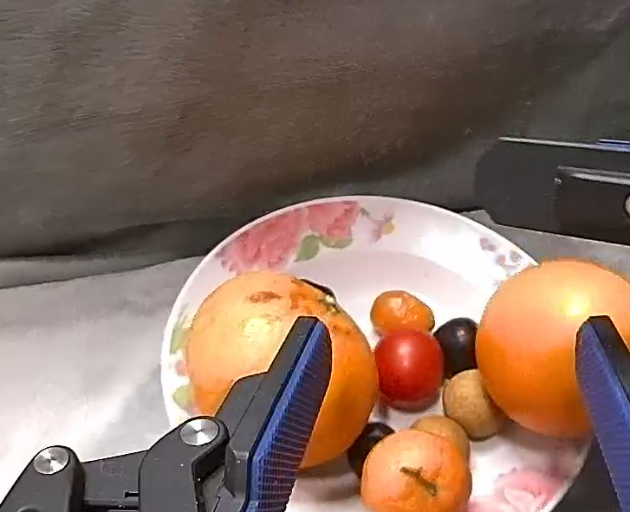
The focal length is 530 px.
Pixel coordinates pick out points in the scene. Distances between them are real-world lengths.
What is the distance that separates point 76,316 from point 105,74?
0.396 feet

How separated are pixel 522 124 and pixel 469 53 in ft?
0.231

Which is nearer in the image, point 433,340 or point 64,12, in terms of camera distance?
point 64,12

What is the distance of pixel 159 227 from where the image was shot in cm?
26.9

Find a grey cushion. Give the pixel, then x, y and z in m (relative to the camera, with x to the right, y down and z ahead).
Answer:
(205,30), at (-0.046, -0.083, 0.190)

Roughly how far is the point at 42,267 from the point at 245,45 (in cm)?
16.5

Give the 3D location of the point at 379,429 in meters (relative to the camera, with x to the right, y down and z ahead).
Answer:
(0.022, 0.066, 0.194)

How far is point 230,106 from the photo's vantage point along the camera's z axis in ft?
0.711

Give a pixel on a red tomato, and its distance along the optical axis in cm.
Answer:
(411, 366), 20.5 cm

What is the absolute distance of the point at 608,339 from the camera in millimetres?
97

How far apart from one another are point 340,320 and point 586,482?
127mm

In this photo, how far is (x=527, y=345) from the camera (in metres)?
0.150

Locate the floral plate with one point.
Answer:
(327, 238)

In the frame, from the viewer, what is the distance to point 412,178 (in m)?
0.287

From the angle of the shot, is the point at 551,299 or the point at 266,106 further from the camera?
the point at 266,106

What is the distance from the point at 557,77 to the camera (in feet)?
0.846

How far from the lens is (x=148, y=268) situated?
10.81 inches

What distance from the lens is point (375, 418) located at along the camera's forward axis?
0.215 metres

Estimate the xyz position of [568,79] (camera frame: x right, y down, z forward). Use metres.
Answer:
(0.139, -0.098, 0.260)

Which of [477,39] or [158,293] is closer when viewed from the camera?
[477,39]
